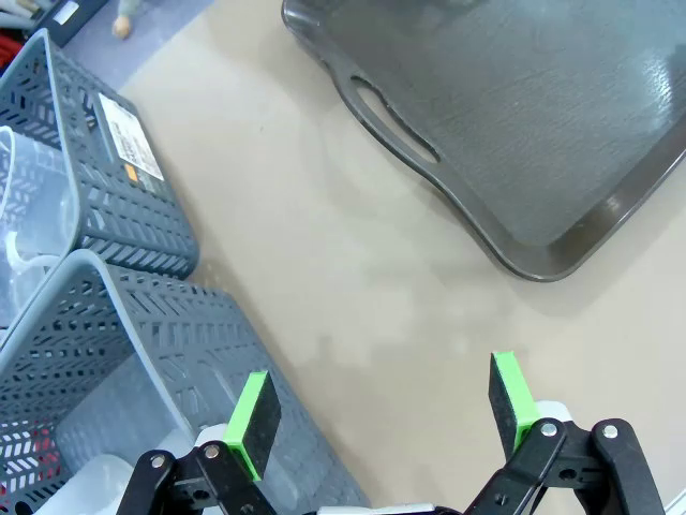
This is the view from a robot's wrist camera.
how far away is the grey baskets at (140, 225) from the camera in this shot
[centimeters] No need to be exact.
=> approximately 21 cm
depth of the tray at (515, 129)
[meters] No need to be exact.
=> approximately 0.23 m
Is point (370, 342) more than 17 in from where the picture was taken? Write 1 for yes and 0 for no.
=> 0
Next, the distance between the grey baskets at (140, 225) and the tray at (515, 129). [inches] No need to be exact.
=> approximately 10 in
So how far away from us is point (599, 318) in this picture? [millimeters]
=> approximately 213 mm
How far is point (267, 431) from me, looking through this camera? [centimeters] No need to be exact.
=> approximately 12 cm
